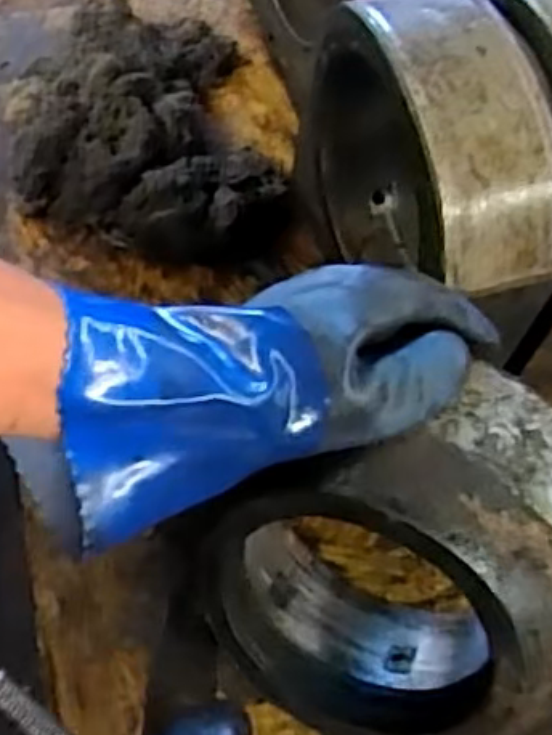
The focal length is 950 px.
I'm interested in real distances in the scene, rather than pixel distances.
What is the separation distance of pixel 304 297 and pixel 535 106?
0.668ft

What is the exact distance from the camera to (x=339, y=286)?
1.418 feet

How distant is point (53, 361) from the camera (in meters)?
0.339

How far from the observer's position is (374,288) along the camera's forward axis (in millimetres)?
435

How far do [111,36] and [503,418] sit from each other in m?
0.517

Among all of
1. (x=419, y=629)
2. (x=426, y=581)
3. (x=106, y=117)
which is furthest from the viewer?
(x=106, y=117)

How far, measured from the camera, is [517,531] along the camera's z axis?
1.370ft

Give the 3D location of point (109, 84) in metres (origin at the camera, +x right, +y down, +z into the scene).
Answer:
(-0.130, -0.223, 0.725)

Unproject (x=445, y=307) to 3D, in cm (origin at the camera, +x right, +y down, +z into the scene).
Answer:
(8.0, -2.9, 45.6)

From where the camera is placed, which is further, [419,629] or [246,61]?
[246,61]

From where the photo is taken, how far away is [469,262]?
533 millimetres

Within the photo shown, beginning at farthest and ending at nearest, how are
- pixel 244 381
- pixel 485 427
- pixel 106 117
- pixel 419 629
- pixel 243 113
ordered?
pixel 243 113 → pixel 106 117 → pixel 419 629 → pixel 485 427 → pixel 244 381

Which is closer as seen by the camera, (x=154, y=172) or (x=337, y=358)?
(x=337, y=358)

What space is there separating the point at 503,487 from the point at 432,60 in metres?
0.251

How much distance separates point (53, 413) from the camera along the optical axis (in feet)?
1.152

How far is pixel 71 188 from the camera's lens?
28.53 inches

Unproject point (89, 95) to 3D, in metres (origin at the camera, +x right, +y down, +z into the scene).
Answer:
(-0.146, -0.212, 0.719)

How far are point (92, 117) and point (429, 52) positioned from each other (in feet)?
0.973

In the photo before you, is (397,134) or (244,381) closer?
(244,381)

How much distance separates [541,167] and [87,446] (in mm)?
311

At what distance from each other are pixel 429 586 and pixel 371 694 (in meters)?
0.145

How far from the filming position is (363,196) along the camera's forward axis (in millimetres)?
697

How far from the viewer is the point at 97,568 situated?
0.627 m
